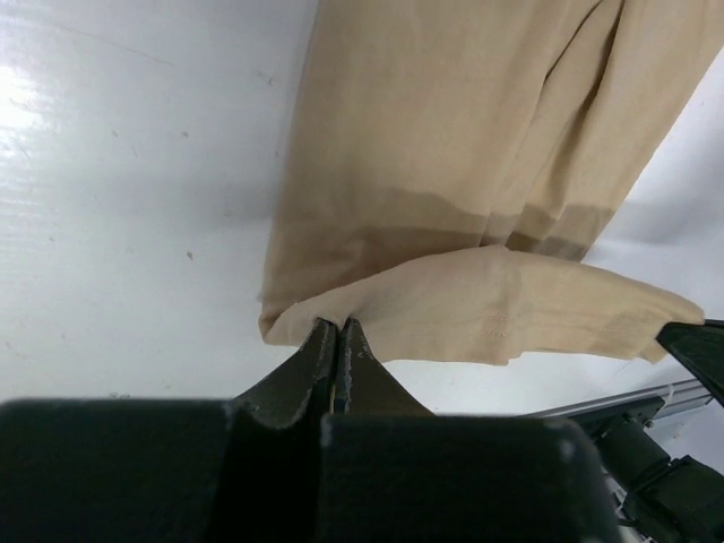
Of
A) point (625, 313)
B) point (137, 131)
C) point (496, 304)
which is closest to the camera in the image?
point (137, 131)

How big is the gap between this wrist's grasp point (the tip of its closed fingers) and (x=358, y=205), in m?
0.067

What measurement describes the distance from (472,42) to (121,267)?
6.43 inches

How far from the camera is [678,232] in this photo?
1.118ft

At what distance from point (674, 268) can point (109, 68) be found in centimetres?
42.4

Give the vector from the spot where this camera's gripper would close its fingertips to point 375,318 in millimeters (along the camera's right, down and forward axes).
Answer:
(12, -1, 20)

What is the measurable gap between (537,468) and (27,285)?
0.620 ft

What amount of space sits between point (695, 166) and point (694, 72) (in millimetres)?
94

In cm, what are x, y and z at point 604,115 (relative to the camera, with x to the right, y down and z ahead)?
(12.3, -8.0, 22.1)

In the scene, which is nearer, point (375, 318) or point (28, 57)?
point (28, 57)

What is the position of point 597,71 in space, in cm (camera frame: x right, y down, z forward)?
(11.1, -9.5, 20.5)

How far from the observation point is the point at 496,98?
189 mm

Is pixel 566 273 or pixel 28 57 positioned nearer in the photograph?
pixel 28 57

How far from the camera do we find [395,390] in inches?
3.40

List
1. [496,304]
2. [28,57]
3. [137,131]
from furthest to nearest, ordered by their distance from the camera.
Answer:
[496,304]
[137,131]
[28,57]

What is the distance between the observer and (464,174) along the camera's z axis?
0.205m

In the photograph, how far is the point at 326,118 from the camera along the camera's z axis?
0.169 metres

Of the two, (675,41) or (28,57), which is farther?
(675,41)

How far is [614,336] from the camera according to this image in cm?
24.0

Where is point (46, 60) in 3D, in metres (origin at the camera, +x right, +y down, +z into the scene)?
(-0.091, -0.062, 0.128)

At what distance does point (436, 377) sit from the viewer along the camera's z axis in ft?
1.035

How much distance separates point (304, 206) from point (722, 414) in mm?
788

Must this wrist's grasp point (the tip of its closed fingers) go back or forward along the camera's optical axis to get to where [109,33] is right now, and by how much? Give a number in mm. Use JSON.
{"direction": "back", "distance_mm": 19}

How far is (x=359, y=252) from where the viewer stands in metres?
0.211

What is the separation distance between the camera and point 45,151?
140mm

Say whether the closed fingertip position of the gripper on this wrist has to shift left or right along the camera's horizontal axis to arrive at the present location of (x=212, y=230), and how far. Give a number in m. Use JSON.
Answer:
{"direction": "left", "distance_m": 0.055}

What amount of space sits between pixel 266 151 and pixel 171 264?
0.061 meters
